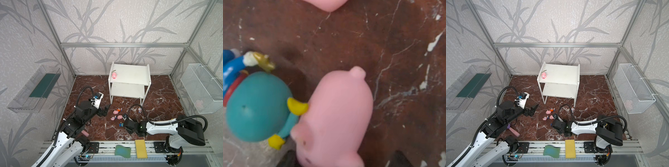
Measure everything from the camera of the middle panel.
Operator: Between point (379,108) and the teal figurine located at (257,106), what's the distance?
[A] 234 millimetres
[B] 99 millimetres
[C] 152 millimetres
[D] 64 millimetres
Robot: [D]
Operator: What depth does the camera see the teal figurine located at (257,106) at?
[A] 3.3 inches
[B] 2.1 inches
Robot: [A]
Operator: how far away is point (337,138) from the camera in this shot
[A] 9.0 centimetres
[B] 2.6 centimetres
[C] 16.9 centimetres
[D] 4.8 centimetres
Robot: [A]
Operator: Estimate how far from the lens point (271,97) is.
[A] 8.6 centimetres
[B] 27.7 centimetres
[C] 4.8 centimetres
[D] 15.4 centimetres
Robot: [A]
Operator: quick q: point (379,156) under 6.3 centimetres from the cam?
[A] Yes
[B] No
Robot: [B]
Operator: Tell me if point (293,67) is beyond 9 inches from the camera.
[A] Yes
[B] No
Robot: [B]
